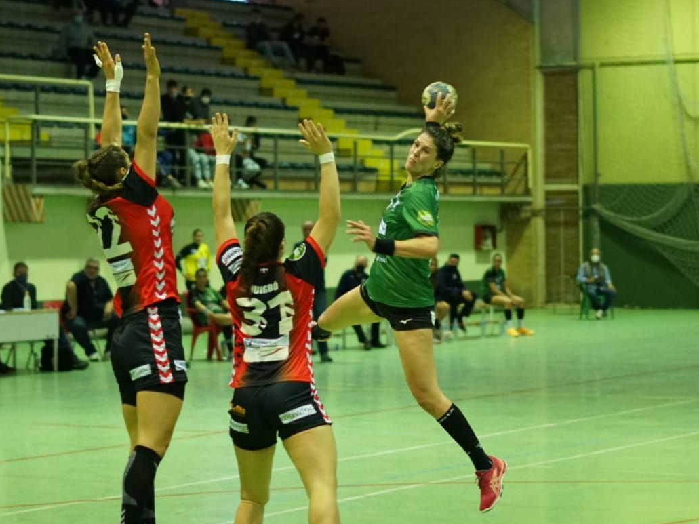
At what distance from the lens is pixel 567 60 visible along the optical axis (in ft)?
113

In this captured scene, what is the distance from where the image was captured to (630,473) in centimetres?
1042

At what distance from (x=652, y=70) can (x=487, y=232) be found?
5.35 meters

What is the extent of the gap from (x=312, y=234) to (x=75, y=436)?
7.31 metres

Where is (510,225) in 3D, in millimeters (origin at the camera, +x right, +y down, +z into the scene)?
(3923, -890, 34817)

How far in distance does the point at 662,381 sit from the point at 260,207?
1221 cm

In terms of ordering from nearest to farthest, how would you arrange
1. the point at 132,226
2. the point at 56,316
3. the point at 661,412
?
the point at 132,226 → the point at 661,412 → the point at 56,316

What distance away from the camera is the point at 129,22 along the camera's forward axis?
1316 inches

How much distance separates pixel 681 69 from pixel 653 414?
20443mm

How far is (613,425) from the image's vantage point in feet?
43.3

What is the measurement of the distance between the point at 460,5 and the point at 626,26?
175 inches

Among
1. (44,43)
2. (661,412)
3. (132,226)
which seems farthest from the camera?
(44,43)

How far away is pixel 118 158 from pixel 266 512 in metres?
3.04

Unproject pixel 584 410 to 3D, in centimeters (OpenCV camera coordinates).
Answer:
(236, 150, 1440)

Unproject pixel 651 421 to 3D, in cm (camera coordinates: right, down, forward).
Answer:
(284, 150, 1344)

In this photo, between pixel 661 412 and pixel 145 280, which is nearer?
pixel 145 280

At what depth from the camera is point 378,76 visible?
37413 millimetres

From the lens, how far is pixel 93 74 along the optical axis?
2956cm

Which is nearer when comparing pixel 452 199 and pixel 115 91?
pixel 115 91

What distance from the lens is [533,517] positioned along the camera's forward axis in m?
8.81

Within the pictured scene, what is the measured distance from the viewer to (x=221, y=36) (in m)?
35.9

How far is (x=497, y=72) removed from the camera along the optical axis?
3518cm

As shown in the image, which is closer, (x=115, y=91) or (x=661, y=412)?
(x=115, y=91)
